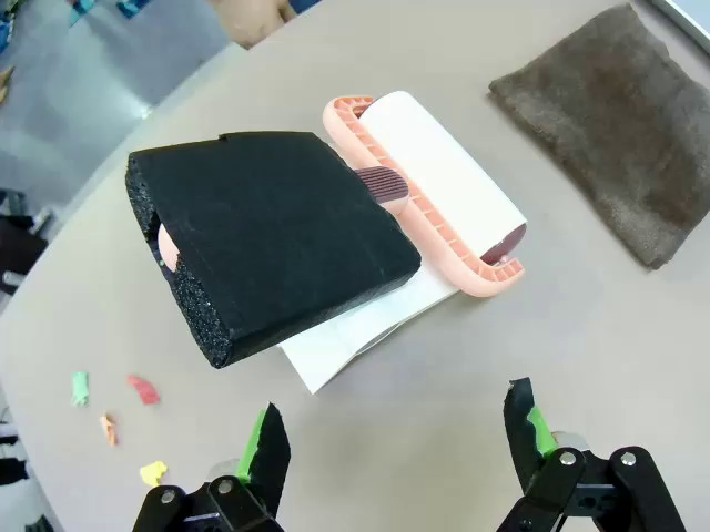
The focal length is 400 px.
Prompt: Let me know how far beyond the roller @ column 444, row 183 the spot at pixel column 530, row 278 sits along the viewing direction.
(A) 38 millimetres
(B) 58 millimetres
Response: (A)

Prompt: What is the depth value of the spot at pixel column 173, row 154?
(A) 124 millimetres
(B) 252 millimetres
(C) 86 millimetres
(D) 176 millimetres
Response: (A)

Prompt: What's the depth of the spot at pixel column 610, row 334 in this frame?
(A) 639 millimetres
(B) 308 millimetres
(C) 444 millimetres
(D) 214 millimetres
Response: (D)

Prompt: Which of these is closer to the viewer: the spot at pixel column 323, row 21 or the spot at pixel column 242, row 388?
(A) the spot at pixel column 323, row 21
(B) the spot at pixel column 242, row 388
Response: (B)

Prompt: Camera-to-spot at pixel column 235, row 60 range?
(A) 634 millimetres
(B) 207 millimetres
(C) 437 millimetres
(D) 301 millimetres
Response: (D)

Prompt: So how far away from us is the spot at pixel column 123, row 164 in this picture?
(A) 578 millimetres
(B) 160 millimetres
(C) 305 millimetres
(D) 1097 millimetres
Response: (C)

